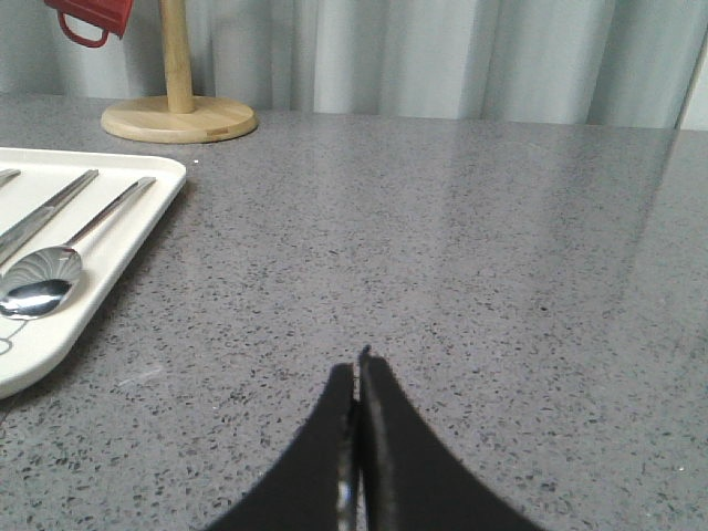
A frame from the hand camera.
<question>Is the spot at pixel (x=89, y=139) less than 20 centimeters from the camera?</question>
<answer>Nope.</answer>
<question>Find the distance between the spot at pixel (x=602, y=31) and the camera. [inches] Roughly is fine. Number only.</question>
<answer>25</answer>
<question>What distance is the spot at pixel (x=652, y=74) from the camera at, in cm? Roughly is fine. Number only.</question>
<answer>65</answer>
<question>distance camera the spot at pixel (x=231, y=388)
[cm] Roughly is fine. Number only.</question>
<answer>23</answer>
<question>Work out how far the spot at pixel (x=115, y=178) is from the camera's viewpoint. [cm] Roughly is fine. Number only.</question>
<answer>42</answer>
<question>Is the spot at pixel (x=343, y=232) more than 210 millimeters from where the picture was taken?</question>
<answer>Yep.</answer>
